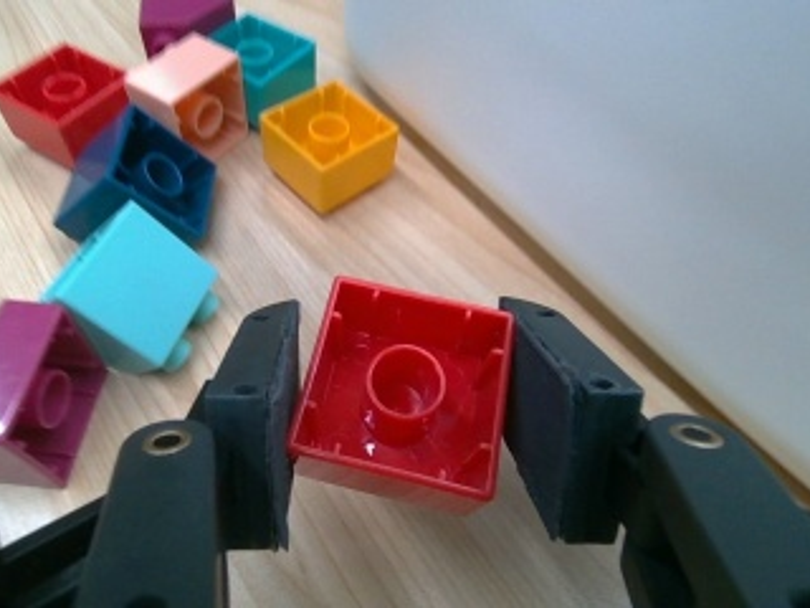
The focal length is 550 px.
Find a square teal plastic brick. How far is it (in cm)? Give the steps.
Position in the image: (132, 285)
Opposite edges: (96, 348), (184, 243)
Size in pixels = √((184 - 96)² + (348 - 243)²) = 137 px
Physical size ≈ 3.3 cm
Depth = focal length · physical size / size in pixels = 550 · 3.3 / 137 = 13.2 cm
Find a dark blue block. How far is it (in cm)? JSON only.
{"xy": [135, 165], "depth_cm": 16.2}
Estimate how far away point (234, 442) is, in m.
0.072
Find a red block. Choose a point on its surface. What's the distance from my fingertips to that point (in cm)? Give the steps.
Where the fingertips would meet: at (397, 336), depth ≈ 11.2 cm
Red block: at (62, 97), depth ≈ 17.3 cm
Ahead = object depth - fingertip depth = 17.3 - 11.2 = 6.1 cm
Right of the fingertips ≈ -10.1 cm
Down from the fingertips ≈ -7.2 cm
Total distance = √(ahead² + right² + down²) = √(6.1² + (-10.1)² + (-7.2)²) = 13.8 cm
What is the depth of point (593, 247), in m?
0.147
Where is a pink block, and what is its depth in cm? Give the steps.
Position in the image: (186, 87)
Opposite edges: (154, 56), (246, 124)
Size in pixels = √((246 - 154)² + (124 - 56)²) = 114 px
Physical size ≈ 3.6 cm
Depth = focal length · physical size / size in pixels = 550 · 3.6 / 114 = 17.4 cm
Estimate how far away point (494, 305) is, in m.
0.165
